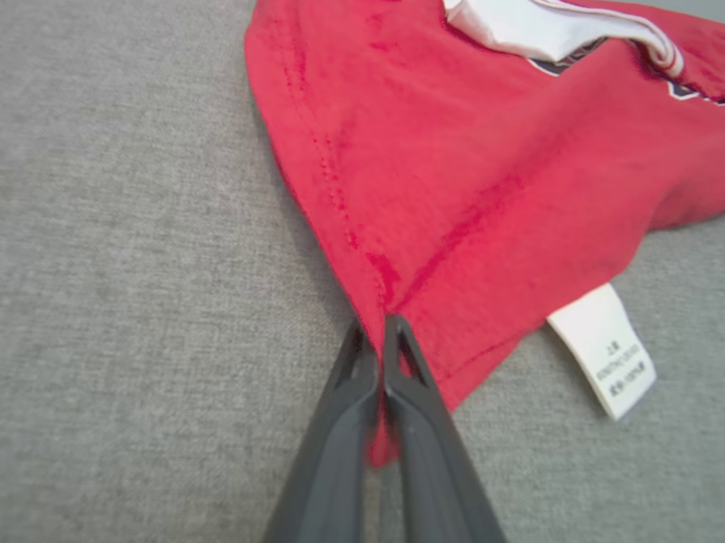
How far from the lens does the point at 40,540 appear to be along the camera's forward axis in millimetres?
70

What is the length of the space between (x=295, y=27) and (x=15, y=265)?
12.8 cm

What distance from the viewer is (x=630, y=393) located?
0.101 metres

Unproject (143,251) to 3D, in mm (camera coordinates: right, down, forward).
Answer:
(-55, -5, 103)

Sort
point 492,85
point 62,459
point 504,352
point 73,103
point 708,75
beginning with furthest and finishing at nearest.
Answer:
point 708,75 > point 492,85 > point 73,103 > point 504,352 > point 62,459

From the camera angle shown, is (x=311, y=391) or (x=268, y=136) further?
(x=268, y=136)

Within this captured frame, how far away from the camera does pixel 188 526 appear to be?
0.247 ft

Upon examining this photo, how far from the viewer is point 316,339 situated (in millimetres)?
98

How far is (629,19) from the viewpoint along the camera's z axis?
20.9cm

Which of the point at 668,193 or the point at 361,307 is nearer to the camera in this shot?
the point at 361,307

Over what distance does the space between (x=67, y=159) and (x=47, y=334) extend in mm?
54

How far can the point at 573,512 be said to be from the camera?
0.285 feet

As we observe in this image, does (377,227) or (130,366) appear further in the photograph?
(377,227)

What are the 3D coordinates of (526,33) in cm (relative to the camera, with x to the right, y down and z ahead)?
(8.2, -11.9, 19.7)

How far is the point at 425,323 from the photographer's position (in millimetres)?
105

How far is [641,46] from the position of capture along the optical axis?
197 millimetres

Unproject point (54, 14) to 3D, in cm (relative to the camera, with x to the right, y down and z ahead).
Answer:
(-11.6, -9.7, 15.6)

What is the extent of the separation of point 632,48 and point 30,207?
0.857 feet

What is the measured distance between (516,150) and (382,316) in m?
0.084

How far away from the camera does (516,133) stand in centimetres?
14.3

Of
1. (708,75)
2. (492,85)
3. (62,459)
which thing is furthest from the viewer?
(708,75)

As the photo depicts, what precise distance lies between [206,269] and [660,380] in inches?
5.18

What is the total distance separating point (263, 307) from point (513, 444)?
0.071 m
